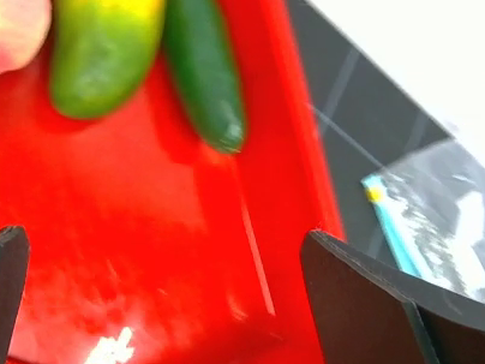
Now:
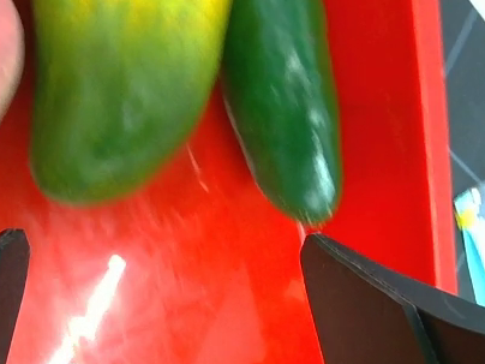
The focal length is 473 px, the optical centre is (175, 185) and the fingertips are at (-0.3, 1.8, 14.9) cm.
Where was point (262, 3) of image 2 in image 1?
[185, 10]
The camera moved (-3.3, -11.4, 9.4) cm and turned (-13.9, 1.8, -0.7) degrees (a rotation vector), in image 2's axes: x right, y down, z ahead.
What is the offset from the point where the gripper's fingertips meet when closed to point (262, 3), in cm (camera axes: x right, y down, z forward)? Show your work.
In image 1: (185, 10)
Lens distortion: small
Corrected for the turn = (185, 10) rotated by (13.9, -1.8, 0.7) degrees = (174, -136)
Parallax in y = -136 - 3 = -139 px
Pixels from centre = -136 - 185 = -321 px
Depth = (focal length × move down - pixels from centre × move ahead) / parallax = (473 × (-11.4) - (-321) × 9.4) / (-139) = (-5392.2 - (-3017.4)) / (-139) = -2374.8 / (-139) = 17.1 cm
Right of the camera = (x - centre x) × depth / focal length = (262 - 175) × 17.1 / 473 = 3.1 cm
Down from the camera = (y - centre y) × depth / focal length = (3 - 185) × 17.1 / 473 = -6.6 cm
From the fingertips = (right, down, depth) - fingertips = (3.1, -6.6, 17.1) - (-0.3, 1.8, 14.9) = (3.4, -8.4, 2.2) cm
Would closing now pinch that exact spot? no
